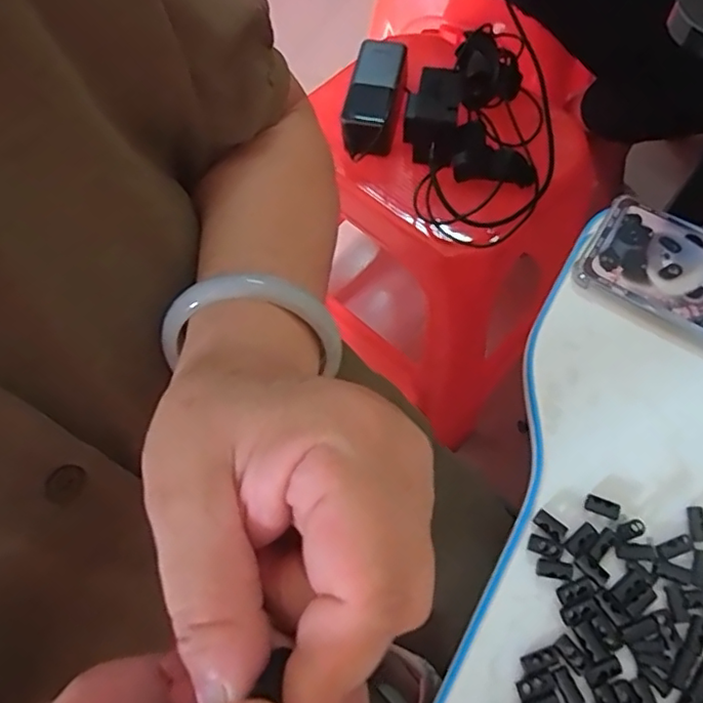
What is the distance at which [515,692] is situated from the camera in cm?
28.6

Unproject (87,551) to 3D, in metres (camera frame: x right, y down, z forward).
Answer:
(-0.099, 0.075, 0.236)

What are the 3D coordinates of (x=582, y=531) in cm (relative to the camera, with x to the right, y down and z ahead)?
(12.5, 9.7, 30.9)

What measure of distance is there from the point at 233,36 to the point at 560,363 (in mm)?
251

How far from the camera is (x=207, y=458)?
0.152 metres

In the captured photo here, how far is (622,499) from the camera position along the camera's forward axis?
1.037 feet

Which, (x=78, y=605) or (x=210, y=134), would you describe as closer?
(x=78, y=605)

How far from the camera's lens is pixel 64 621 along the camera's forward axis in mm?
232

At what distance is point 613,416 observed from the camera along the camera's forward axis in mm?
339

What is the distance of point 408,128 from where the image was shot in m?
0.656

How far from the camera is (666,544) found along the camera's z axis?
30.2cm

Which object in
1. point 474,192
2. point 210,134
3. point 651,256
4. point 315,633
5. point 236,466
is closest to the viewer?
point 315,633

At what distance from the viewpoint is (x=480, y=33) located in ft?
2.221

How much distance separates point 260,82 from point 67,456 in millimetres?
192

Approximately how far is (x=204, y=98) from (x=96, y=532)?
0.187 m

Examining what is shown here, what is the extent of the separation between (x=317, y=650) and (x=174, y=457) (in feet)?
0.192

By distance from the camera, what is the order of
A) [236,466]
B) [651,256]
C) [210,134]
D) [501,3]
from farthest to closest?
1. [501,3]
2. [651,256]
3. [210,134]
4. [236,466]

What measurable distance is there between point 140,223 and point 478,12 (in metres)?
0.792

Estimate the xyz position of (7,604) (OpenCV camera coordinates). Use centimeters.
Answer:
(-11.7, 8.6, 21.7)

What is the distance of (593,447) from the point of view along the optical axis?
330mm

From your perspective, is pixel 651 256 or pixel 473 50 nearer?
pixel 651 256

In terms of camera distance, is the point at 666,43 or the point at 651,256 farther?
the point at 666,43

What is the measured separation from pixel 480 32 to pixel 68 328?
642 millimetres
